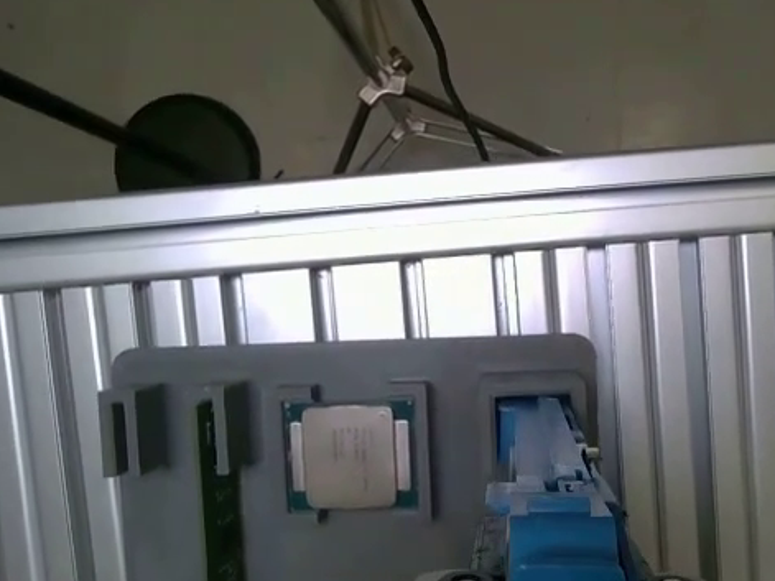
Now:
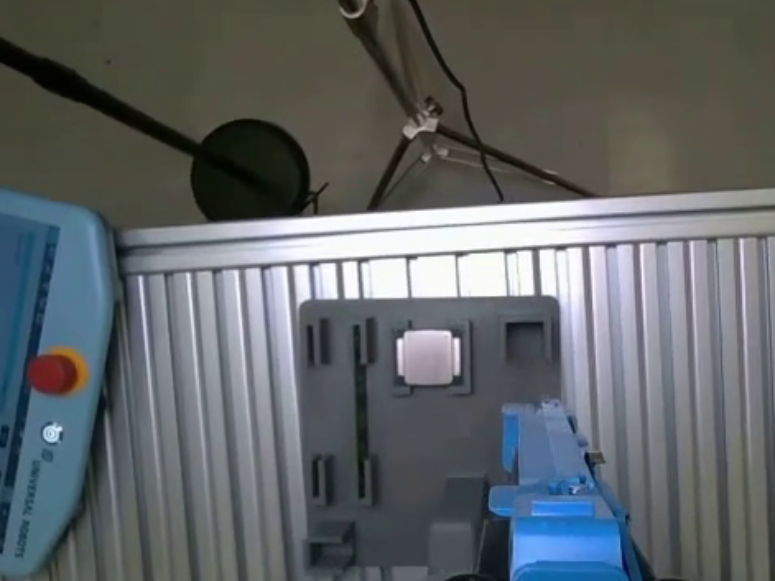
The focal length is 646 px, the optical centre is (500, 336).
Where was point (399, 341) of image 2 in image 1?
[294, 427]
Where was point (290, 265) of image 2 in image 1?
[99, 286]
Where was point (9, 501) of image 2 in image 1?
out of view
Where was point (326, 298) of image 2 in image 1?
[164, 346]
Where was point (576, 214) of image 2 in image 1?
[623, 183]
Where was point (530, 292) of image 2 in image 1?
[540, 327]
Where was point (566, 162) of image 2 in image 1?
[572, 141]
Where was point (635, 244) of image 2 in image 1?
[732, 236]
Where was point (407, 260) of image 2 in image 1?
[312, 273]
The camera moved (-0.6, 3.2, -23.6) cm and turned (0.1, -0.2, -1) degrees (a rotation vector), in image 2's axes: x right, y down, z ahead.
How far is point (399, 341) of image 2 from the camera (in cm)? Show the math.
Same point in image 1: (294, 427)
Lens distortion: small
Corrected for the turn = (294, 427) rotated by (-0.1, 0.2, 1) degrees = (295, 424)
Disparity in x = 295 - 399 = -104 px
Pixels from centre = 295 - 500 = -205 px
Depth = (focal length * move right - pixels from centre * move ahead) / disparity = (646 * (-0.6) - (-205) * (-23.6)) / (-104) = (-387.6 - 4838) / (-104) = -5225.6 / (-104) = 50.2 cm
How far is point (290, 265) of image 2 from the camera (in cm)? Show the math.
Same point in image 1: (99, 286)
Lens distortion: small
Corrected for the turn = (99, 286) rotated by (-0.1, 0.2, 1) degrees = (103, 280)
Disparity in x = 103 - 290 = -187 px
Pixels from centre = 103 - 500 = -397 px
Depth = (focal length * move right - pixels from centre * move ahead) / disparity = (646 * (-0.6) - (-397) * (-23.6)) / (-187) = (-387.6 - 9369.2) / (-187) = -9756.8 / (-187) = 52.2 cm
